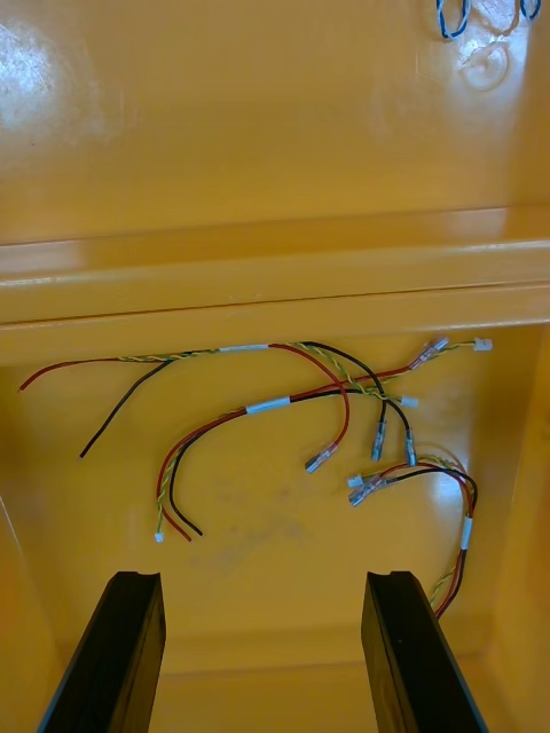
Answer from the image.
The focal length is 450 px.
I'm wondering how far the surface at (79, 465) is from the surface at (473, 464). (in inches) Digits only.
8.8
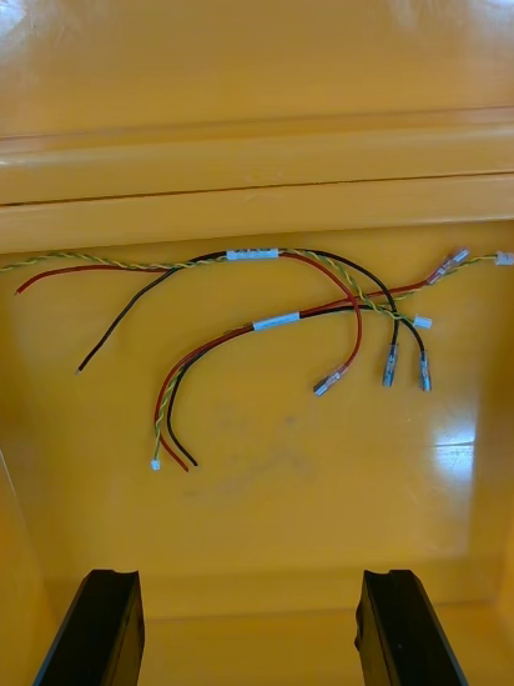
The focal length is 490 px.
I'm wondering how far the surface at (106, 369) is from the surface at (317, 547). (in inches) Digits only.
6.8
